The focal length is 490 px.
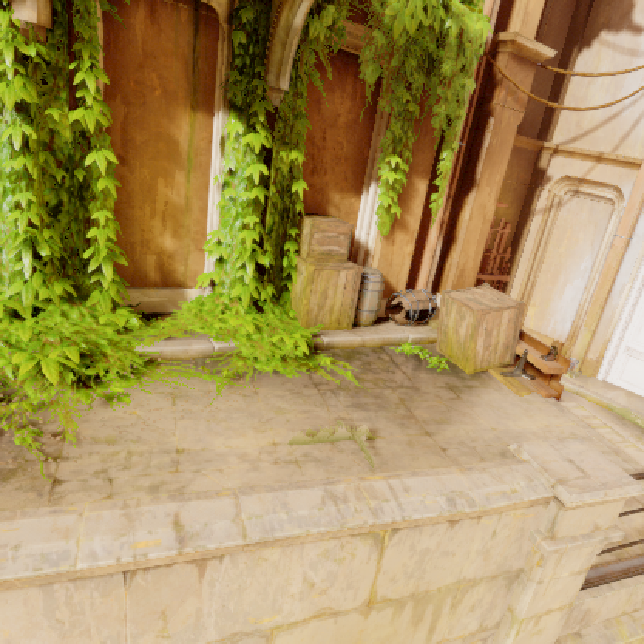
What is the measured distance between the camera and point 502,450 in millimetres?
5070

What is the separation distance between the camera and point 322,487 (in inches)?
93.5

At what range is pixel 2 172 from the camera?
215 inches

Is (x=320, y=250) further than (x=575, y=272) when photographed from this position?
No

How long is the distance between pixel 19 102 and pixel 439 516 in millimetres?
5331

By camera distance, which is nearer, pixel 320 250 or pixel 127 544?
pixel 127 544

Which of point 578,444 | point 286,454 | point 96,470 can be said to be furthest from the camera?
point 286,454

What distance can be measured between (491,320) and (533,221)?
5.50 m

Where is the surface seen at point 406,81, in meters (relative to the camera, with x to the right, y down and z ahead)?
(1.20, -3.25, 6.82)

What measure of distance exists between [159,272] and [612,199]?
29.7 feet

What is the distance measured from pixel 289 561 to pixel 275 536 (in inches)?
9.1

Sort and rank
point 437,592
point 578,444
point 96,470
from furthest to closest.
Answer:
point 96,470 > point 578,444 > point 437,592

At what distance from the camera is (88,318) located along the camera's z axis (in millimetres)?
5993

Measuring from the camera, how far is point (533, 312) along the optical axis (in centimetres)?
1154

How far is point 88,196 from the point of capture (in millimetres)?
5827

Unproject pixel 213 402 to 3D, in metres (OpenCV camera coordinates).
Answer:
(-1.07, 0.85, 5.26)

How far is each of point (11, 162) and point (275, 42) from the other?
2.97 meters

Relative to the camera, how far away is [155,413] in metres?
4.93

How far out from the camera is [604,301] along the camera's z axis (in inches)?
383

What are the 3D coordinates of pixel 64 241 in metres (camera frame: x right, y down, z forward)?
(-2.72, -0.84, 5.86)

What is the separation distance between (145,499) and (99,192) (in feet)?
15.0

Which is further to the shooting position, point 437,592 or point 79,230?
point 79,230

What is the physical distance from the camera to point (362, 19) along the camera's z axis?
6.39 m
